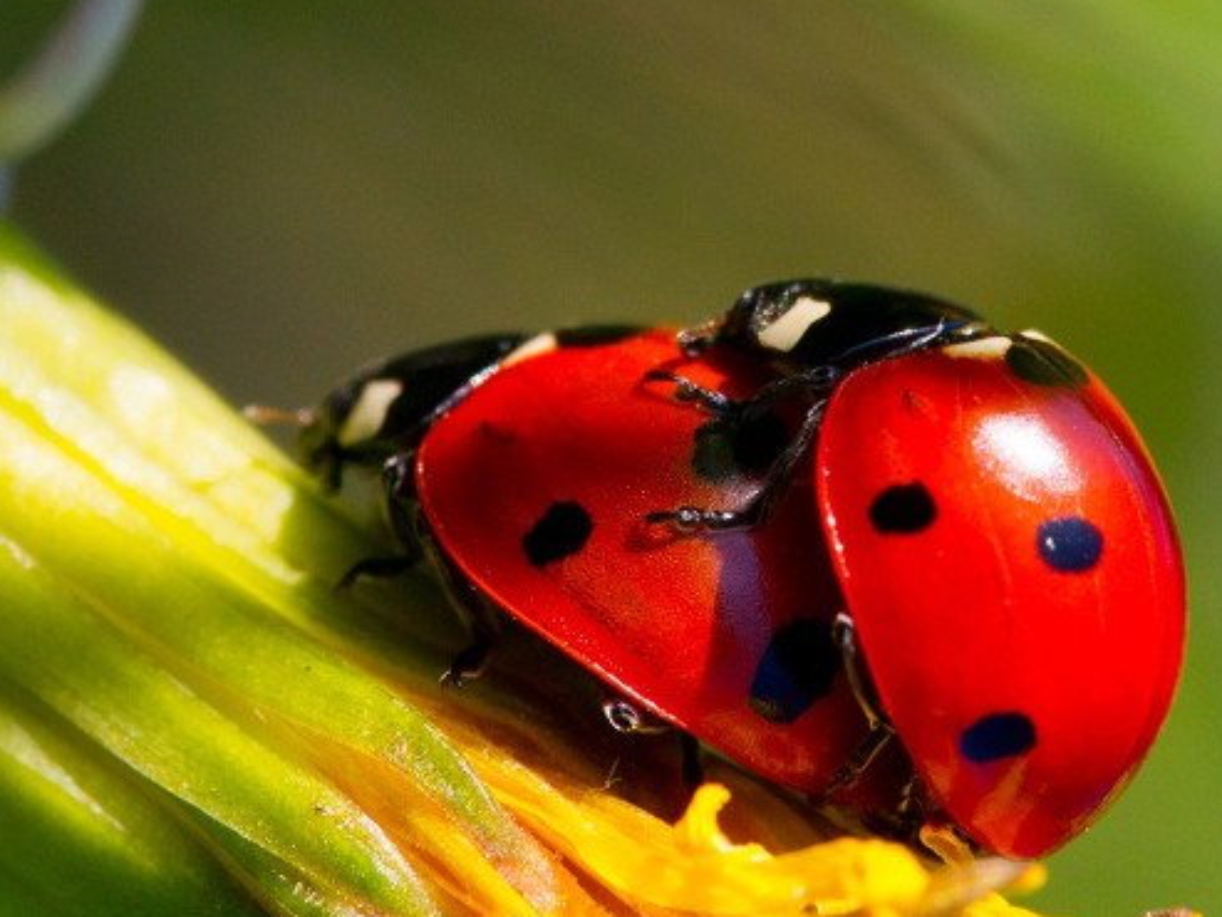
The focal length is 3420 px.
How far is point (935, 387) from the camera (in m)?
0.039
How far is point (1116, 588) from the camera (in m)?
0.038
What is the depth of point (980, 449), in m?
0.038
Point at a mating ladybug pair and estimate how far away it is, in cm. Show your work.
Pixel: (806, 541)
Edge pixels: (330, 400), (1178, 653)
Size in the image = sqrt((1178 - 330)^2 + (653 - 400)^2) = 885 px
Actual size: about 1.0 cm
Distance = focal length * actual size / size in the image = 3420 * 1.0 / 885 = 3.9 cm
